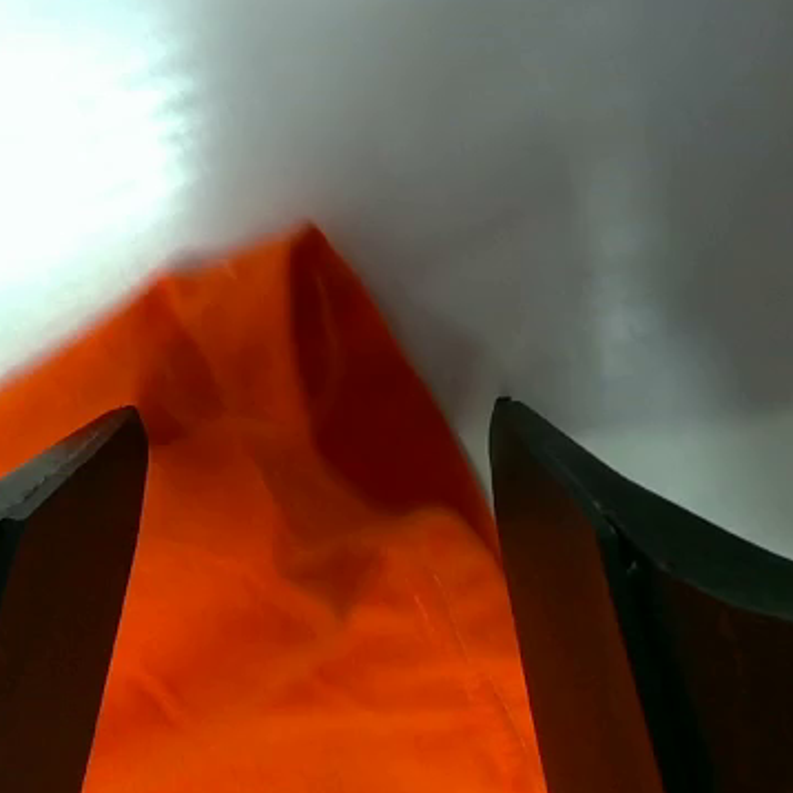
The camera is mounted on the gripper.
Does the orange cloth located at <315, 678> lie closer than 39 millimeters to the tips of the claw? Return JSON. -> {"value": false}
